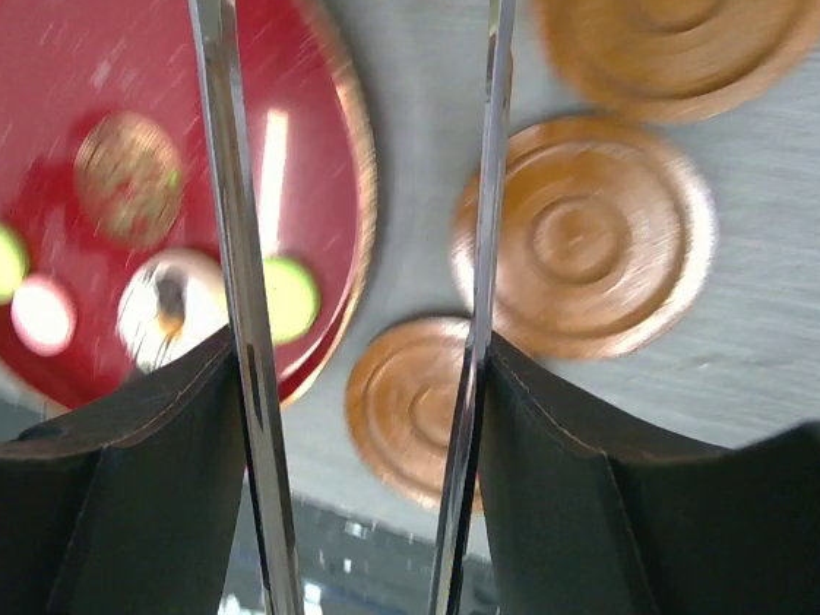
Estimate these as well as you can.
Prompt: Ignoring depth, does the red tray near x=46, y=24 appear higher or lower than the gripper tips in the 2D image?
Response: higher

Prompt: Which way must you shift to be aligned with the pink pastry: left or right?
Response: left

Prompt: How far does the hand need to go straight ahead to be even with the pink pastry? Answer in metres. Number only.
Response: 0.122

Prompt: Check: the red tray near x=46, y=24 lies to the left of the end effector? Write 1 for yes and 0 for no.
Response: 1

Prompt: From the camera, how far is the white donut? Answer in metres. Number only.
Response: 0.287

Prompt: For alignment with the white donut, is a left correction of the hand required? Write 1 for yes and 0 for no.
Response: 1

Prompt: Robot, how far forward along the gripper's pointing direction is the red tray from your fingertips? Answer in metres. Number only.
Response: 0.214

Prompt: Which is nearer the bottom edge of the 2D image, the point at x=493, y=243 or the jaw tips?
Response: the jaw tips

